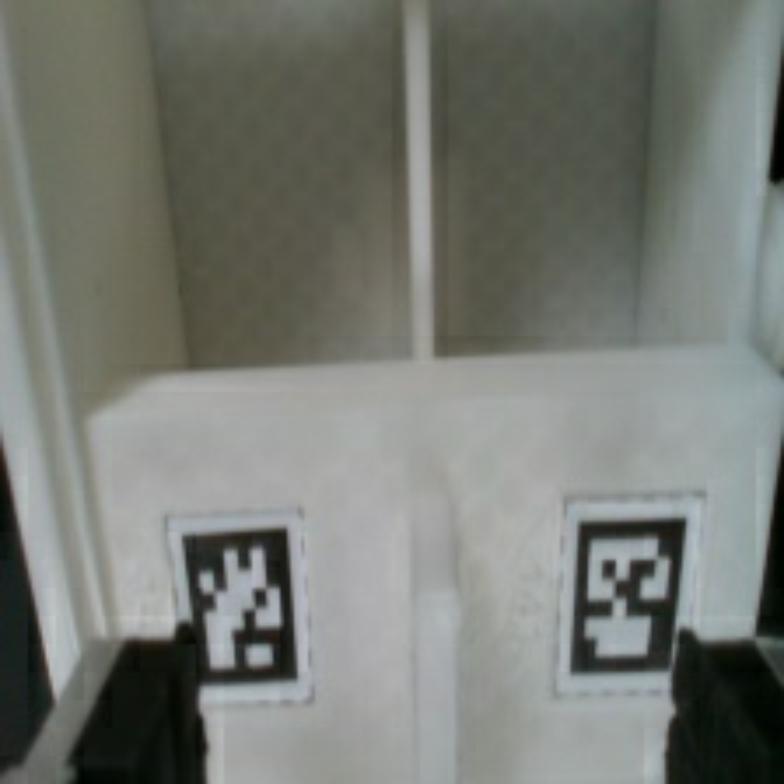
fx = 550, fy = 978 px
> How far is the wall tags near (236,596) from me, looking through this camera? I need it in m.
roughly 0.102 meters
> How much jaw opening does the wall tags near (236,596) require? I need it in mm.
roughly 23 millimeters
